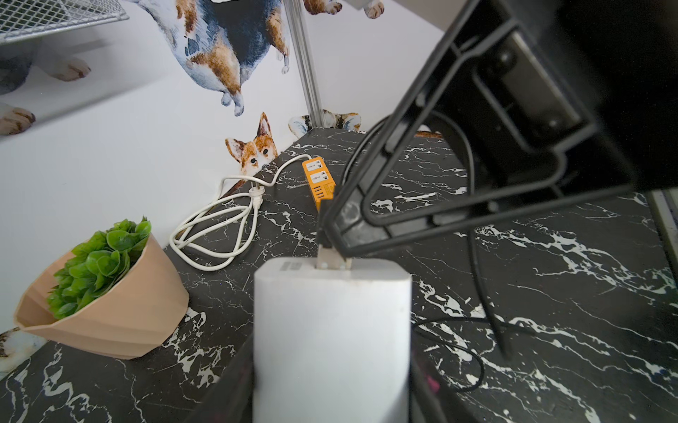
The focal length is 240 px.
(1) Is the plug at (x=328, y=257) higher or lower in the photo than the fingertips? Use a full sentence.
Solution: The plug at (x=328, y=257) is higher in the photo.
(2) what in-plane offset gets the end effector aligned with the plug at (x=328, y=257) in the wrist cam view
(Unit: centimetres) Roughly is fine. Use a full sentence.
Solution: The lateral and vertical move bringing the gripper in line with the plug at (x=328, y=257) is 0 cm left and 4 cm up.
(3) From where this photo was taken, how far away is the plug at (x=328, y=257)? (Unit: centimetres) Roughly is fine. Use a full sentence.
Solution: Looking through the camera, the plug at (x=328, y=257) is about 8 cm away.
